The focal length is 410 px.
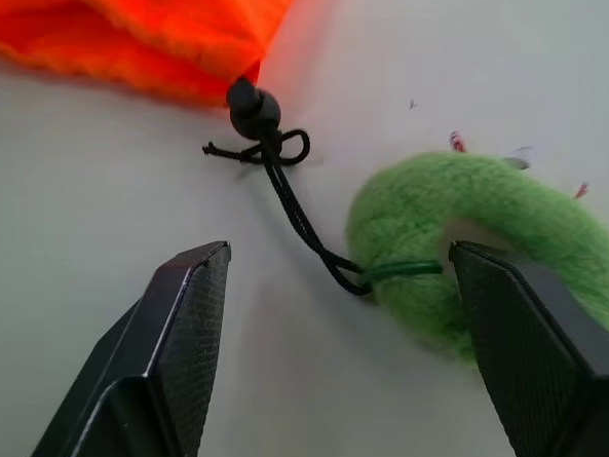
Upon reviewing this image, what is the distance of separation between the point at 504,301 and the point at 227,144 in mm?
107

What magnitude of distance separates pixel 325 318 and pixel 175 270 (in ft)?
0.167

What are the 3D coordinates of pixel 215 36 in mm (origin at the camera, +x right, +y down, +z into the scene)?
(-32, -69, 146)

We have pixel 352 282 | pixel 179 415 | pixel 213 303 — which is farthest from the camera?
pixel 352 282

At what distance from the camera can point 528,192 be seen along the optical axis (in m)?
0.102

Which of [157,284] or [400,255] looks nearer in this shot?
[157,284]

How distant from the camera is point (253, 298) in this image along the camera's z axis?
116 millimetres

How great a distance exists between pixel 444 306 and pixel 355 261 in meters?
0.028

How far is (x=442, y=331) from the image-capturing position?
0.327 feet

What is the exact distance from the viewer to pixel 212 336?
8.2 cm

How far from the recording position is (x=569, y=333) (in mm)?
60

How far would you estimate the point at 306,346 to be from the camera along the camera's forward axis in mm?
107

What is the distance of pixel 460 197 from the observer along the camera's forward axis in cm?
10.5

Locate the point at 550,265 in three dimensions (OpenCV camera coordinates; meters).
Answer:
(0.061, 0.009, 0.099)

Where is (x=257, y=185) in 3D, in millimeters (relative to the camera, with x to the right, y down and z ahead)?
(-16, -15, 138)

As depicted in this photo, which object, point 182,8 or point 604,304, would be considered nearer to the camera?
point 604,304

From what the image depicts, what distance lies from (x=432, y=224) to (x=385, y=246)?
1.4 centimetres

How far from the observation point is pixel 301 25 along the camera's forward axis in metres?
0.179

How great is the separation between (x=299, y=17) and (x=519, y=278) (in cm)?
15.5

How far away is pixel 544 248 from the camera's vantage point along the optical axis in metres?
0.100

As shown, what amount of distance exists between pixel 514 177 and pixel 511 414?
0.060m

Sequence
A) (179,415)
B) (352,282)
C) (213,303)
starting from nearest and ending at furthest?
1. (179,415)
2. (213,303)
3. (352,282)

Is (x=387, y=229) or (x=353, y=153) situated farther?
(x=353, y=153)
